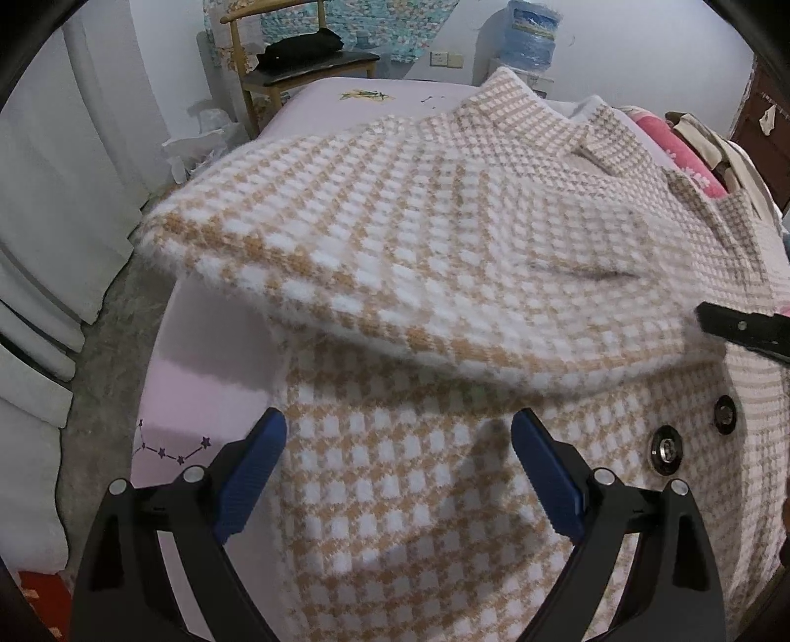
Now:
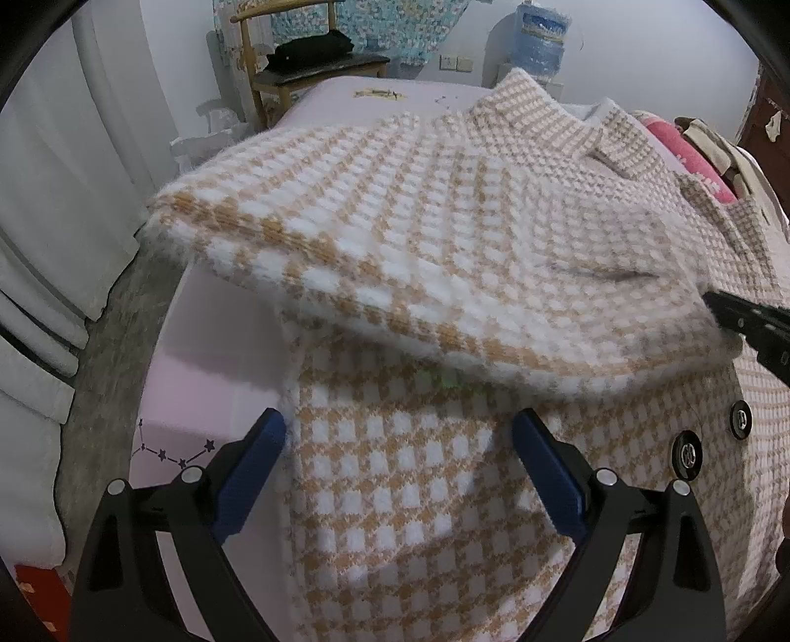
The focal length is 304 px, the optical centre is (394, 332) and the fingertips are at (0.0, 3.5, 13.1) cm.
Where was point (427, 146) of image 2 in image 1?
[408, 151]
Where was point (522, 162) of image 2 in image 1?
[504, 162]
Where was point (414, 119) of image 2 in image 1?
[398, 122]
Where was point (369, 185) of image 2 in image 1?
[349, 194]
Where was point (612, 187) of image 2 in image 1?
[596, 185]
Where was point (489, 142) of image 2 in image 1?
[473, 143]
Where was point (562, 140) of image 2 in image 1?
[546, 139]
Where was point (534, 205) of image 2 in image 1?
[514, 205]
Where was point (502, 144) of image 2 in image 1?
[485, 145]
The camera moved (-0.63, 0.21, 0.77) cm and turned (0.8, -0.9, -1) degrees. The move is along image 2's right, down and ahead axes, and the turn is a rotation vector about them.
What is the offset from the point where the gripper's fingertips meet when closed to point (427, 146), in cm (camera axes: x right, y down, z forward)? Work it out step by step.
Same point in image 1: (408, 151)
Lens distortion: too large to triangulate
Estimated depth ≈ 15.1 cm
Right of the camera ≈ 1.9 cm
Down from the camera ≈ -10.7 cm
From the fingertips = (right, down, depth) − fingertips = (1.9, -10.7, 15.1) − (0.0, 3.5, 13.1) = (1.9, -14.2, 2.0) cm
Would closing now pinch that exact spot? no
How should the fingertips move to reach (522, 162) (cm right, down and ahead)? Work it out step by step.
Same point in image 1: (504, 162)
Lens distortion: too large to triangulate
Estimated depth ≈ 18.5 cm
Right of the camera ≈ 9.4 cm
Down from the camera ≈ -12.5 cm
From the fingertips = (right, down, depth) − fingertips = (9.4, -12.5, 18.5) − (0.0, 3.5, 13.1) = (9.4, -16.0, 5.4) cm
Would closing now pinch that exact spot? no
